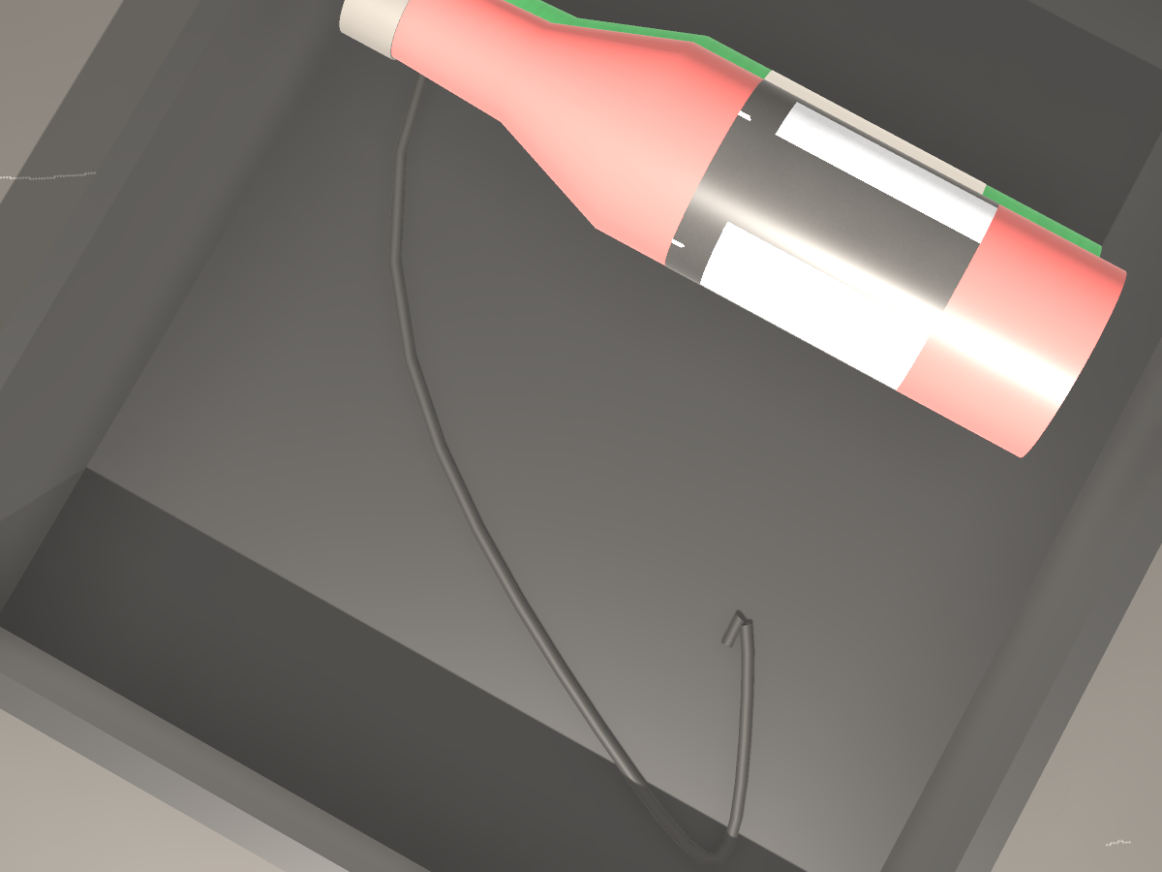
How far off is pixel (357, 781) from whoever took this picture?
Somewhere near 68.3 cm.
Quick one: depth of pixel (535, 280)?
Pixel (535, 280) sits about 70.5 cm away.
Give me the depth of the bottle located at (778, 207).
Maybe 59.0 cm.
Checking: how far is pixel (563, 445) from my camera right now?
It's about 69.8 cm away.
